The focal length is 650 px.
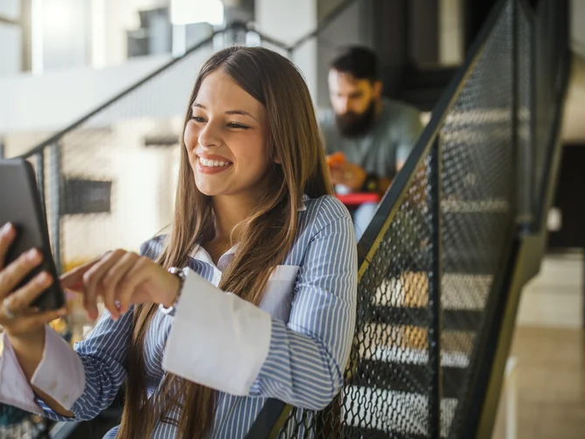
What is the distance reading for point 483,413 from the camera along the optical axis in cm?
227

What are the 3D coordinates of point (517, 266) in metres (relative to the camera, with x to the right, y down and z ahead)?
(0.98, 0.20, 2.79)

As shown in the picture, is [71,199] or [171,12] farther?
[171,12]

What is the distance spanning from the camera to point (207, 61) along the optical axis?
1171 mm

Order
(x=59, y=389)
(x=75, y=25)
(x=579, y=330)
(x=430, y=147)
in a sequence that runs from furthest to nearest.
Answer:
(x=579, y=330), (x=75, y=25), (x=430, y=147), (x=59, y=389)

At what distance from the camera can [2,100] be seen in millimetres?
6491

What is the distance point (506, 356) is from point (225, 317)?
199cm

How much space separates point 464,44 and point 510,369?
5791 millimetres

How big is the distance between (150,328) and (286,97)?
475 millimetres

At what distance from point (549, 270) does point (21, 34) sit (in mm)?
8417

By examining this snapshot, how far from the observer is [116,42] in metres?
7.72

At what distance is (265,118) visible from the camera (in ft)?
3.66

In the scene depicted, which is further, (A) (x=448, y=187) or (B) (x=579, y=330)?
(B) (x=579, y=330)

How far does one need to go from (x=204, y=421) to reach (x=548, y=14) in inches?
157

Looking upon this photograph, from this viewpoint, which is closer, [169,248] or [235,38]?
[169,248]

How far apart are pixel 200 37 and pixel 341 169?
4162 millimetres

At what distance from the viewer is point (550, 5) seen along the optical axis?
4.31m

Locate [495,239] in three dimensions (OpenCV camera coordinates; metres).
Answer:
(0.85, 0.08, 2.69)

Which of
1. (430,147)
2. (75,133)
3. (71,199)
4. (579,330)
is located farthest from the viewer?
(579,330)

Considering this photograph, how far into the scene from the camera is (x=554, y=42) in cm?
439

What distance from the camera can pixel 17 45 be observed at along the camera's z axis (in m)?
8.37

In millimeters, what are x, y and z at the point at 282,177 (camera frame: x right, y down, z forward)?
(-18, -77, 1191)

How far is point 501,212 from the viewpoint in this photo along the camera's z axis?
110 inches
